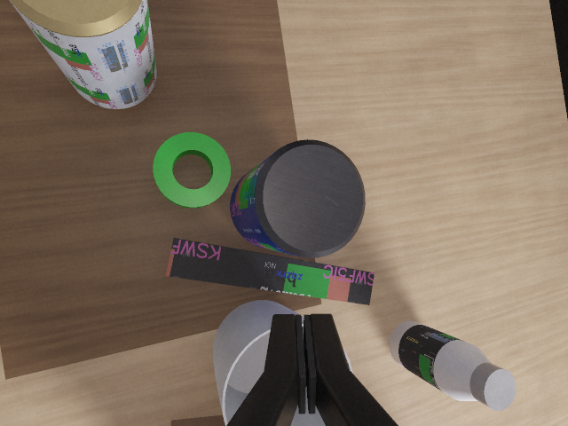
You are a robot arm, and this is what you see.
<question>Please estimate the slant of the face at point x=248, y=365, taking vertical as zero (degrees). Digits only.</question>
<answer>90</answer>
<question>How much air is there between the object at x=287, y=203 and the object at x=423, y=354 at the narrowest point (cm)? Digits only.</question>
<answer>14</answer>
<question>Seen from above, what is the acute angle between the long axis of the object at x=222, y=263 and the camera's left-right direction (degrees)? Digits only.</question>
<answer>11</answer>
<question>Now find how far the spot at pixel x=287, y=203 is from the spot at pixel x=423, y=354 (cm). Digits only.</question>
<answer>20</answer>
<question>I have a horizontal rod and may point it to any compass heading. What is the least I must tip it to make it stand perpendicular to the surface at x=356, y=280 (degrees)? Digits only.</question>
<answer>90</answer>
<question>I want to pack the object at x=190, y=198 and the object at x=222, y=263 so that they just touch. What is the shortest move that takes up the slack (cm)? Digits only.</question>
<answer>3</answer>
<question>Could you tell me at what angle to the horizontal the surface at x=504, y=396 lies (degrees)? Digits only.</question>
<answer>0</answer>
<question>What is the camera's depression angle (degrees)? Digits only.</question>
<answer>73</answer>
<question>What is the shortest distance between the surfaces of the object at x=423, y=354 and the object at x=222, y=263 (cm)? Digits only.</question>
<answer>5</answer>
